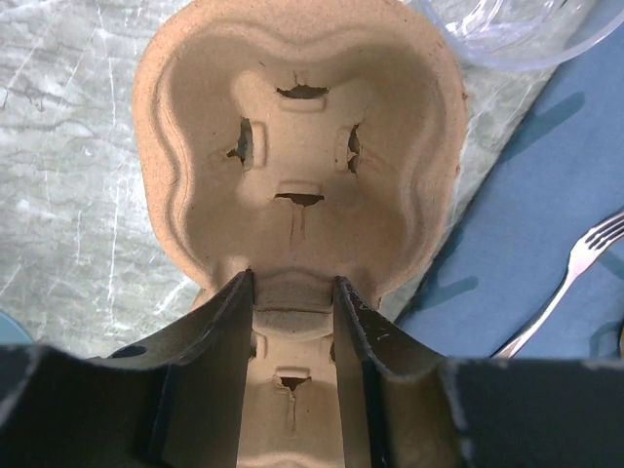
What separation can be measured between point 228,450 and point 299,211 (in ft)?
0.318

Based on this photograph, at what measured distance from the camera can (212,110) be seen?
0.466 ft

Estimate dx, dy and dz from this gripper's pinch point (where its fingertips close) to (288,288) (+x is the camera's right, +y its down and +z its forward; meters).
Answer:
(-0.003, 0.003, 0.000)

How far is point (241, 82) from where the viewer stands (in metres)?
0.146

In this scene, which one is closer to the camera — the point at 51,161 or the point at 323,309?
the point at 323,309

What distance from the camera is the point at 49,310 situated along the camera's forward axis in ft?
0.880

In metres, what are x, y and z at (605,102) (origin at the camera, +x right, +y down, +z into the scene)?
(0.165, -0.075, 0.211)

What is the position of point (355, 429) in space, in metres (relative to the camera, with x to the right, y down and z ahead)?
(0.009, 0.039, 0.076)

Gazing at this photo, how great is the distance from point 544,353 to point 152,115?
0.306 metres

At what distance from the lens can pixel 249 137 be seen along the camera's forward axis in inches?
6.47

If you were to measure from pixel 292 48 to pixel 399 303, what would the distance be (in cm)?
19.3

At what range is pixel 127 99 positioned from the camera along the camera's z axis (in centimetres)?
21.4

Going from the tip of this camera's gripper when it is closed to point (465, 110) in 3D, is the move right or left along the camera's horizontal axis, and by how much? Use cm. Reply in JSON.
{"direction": "right", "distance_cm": 5.5}

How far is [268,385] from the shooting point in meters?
0.177

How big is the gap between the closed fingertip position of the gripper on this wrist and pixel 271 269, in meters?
0.011

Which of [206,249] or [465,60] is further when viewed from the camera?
[465,60]

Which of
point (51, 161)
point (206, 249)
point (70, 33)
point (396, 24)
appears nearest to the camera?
point (396, 24)

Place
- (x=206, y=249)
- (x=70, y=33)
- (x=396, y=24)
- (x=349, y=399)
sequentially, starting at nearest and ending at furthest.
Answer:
(x=349, y=399)
(x=396, y=24)
(x=206, y=249)
(x=70, y=33)

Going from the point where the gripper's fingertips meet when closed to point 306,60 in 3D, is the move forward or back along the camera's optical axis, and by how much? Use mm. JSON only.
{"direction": "back", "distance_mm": 25}

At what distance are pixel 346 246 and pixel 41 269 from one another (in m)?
0.220

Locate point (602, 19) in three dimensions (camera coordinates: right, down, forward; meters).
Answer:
(0.151, -0.113, 0.197)

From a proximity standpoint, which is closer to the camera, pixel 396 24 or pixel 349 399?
pixel 349 399

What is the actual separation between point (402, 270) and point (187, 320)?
83 mm

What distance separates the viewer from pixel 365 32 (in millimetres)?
113

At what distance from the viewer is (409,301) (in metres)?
0.264

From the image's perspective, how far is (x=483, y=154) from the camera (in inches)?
8.99

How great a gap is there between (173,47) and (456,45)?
0.156 m
